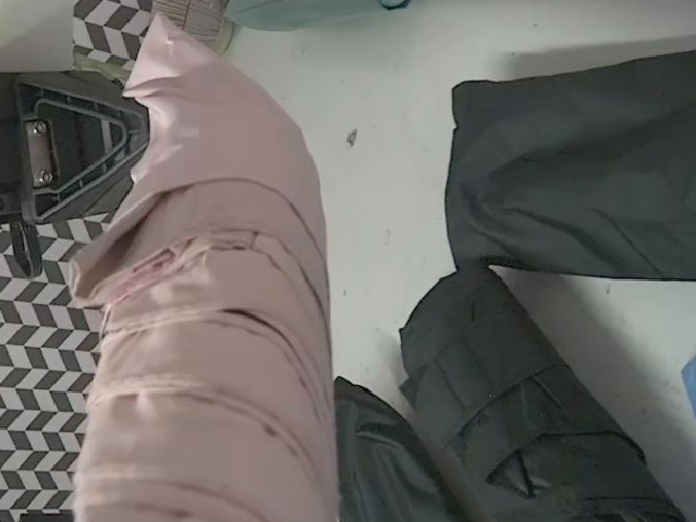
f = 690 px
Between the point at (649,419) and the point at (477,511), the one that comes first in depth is the point at (649,419).
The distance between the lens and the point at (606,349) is 11.6 inches.
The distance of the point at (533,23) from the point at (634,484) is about 7.3 inches.
